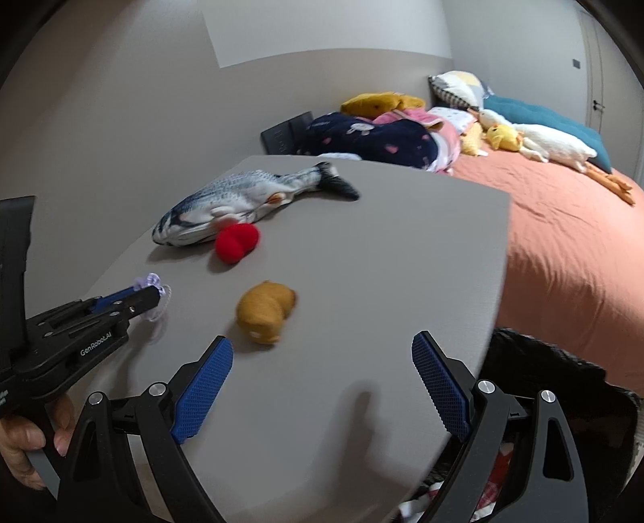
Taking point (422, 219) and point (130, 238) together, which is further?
point (130, 238)

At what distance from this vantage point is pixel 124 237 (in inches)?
12.95

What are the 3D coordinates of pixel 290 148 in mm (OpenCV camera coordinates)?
(-80, -298, 549)

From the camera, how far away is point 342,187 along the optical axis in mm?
271

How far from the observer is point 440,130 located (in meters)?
0.626

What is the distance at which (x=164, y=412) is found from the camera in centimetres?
6.0

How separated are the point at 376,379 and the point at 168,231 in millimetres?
272

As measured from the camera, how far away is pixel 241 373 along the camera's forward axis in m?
0.154

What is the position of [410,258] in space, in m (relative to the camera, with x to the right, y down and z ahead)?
(0.072, -0.010, 0.193)

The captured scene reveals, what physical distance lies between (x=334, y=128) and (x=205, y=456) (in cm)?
55.7

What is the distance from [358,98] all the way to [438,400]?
741 millimetres

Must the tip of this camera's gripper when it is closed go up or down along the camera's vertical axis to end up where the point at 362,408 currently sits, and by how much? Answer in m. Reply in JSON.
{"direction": "down", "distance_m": 0.043}

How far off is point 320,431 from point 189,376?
8.3cm

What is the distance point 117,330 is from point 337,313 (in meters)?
0.146

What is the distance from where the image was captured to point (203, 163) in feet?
1.338

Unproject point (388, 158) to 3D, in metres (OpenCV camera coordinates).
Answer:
(0.117, -0.199, 0.397)

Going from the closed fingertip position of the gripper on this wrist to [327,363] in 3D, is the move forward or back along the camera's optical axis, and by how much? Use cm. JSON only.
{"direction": "forward", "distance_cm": 2.0}

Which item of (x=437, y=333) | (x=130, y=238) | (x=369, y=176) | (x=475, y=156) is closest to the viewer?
(x=437, y=333)

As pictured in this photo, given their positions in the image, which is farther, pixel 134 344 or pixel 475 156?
pixel 475 156

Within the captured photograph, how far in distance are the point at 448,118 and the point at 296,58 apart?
3.160 ft

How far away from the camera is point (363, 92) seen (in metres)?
0.694

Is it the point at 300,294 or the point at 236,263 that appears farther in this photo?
the point at 236,263

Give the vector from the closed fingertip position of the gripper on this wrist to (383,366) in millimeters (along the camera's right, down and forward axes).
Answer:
(36, 22, 11)

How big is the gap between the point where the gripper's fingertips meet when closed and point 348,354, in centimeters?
3.1

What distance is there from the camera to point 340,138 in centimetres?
44.8

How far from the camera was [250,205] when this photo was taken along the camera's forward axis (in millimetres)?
264

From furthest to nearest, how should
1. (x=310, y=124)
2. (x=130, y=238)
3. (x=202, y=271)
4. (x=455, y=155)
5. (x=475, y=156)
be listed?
(x=475, y=156)
(x=455, y=155)
(x=310, y=124)
(x=130, y=238)
(x=202, y=271)
